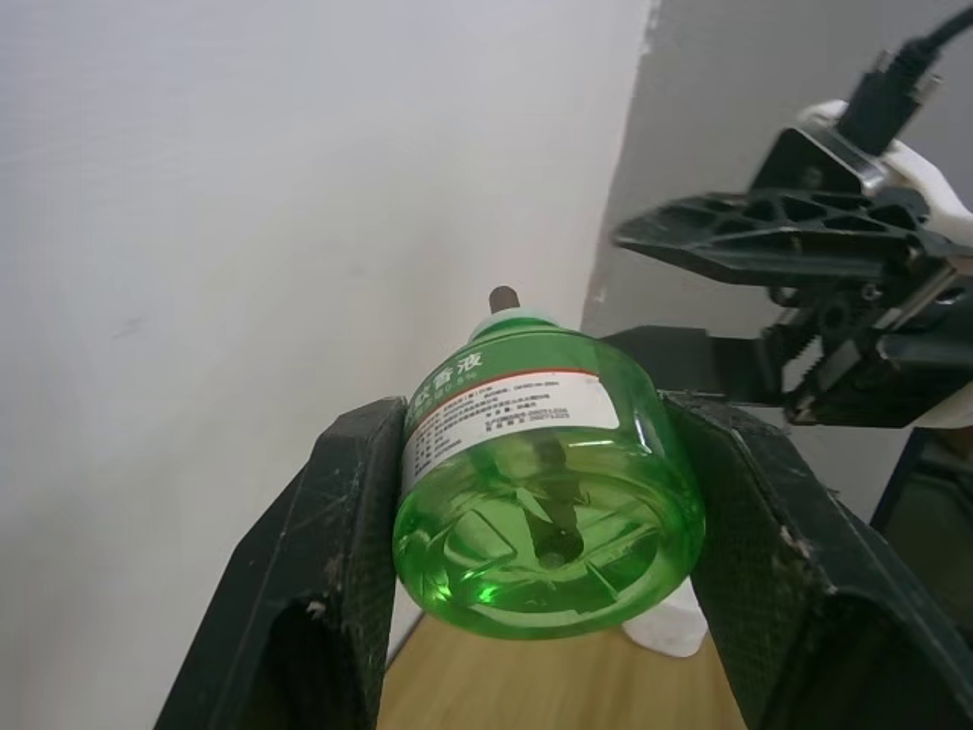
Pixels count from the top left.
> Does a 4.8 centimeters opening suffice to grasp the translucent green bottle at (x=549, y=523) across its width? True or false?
true
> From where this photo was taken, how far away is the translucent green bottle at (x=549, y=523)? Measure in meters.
0.077
